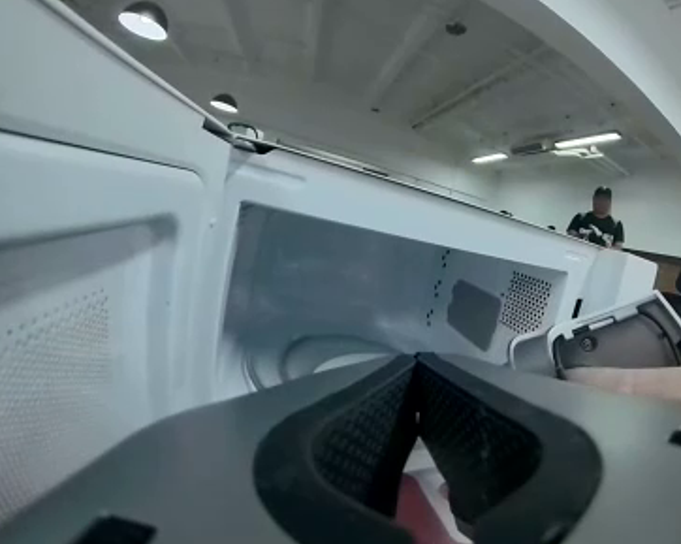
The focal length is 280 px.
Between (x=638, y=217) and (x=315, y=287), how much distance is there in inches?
207.43

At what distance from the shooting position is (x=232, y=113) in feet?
15.776

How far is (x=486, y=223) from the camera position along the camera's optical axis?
180mm

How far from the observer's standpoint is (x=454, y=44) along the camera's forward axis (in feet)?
8.490

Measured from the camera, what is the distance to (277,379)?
295 mm

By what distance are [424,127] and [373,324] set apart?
18.940ft

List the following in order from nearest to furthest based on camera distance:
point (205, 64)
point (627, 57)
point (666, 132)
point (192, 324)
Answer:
point (192, 324) < point (627, 57) < point (666, 132) < point (205, 64)

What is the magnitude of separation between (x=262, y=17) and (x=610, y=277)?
497.0 centimetres

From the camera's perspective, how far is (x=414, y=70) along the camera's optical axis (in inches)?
136.95

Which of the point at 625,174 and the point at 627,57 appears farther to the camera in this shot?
the point at 625,174

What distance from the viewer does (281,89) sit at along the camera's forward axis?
4812 mm

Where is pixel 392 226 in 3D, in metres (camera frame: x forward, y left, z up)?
(0.168, -0.031, 0.027)

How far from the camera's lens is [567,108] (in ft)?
9.054

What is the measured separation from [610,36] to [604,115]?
9.625 ft

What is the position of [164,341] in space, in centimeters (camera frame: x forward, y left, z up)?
(12.7, 8.0, -3.3)

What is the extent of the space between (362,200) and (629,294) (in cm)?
28.5

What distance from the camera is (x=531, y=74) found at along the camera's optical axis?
2.430 meters

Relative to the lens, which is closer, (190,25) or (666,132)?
(666,132)

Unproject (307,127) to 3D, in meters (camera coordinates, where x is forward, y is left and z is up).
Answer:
(5.054, 0.728, 2.733)

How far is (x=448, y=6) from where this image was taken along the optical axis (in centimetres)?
202.8

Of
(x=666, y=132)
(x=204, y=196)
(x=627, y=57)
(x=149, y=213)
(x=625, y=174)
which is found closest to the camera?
(x=149, y=213)

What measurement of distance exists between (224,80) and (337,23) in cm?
277.3

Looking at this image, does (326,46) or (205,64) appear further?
(205,64)
